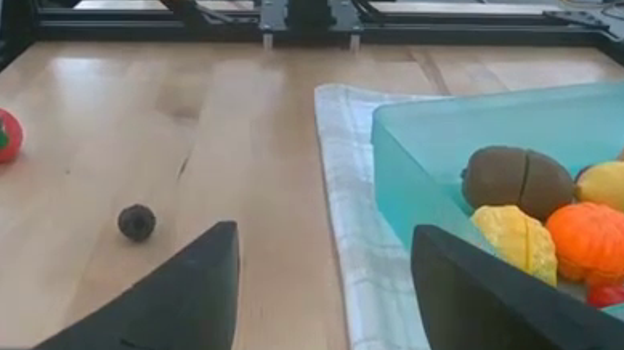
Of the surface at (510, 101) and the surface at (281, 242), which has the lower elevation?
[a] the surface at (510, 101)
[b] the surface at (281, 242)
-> b
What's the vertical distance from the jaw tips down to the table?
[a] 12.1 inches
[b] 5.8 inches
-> b
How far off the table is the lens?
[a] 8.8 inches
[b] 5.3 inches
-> a
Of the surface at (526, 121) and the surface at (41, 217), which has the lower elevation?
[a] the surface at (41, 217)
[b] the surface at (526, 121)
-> a
